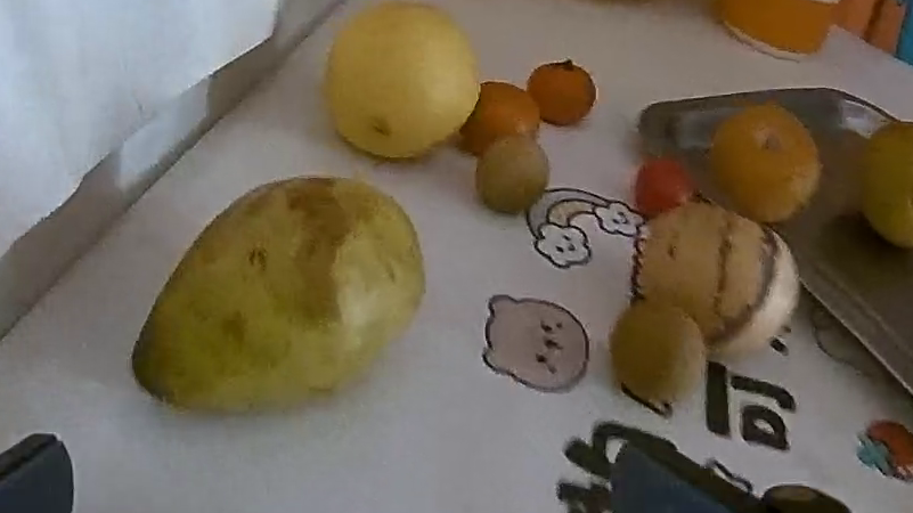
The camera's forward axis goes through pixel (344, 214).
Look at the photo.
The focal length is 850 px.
Measured from the camera, what are the coordinates of the kiwi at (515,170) along x forward, y left, z up? Please use inches.
=> [11.1, -2.3, 0.9]
